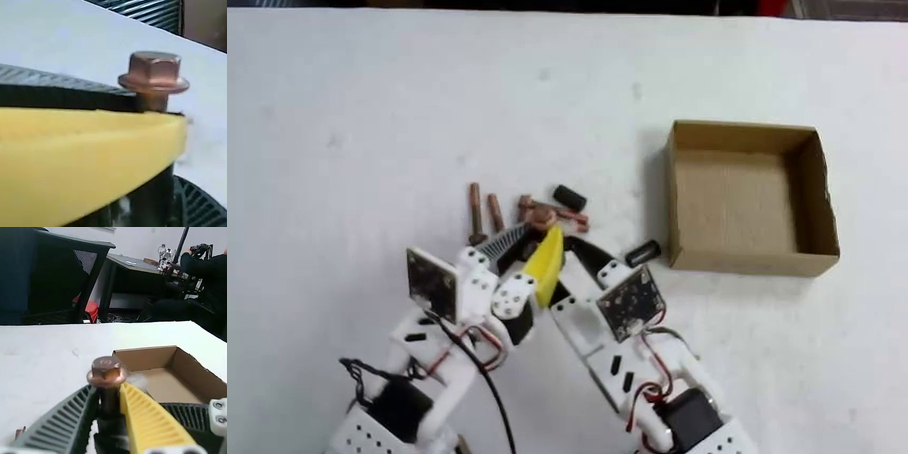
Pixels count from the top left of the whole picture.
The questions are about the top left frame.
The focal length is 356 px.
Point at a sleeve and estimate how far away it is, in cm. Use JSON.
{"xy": [150, 195], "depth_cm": 11.6}
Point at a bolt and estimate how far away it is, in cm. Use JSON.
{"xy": [153, 73], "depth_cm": 10.6}
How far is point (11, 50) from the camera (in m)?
0.483
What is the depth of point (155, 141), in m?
0.092
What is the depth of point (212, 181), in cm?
31.0
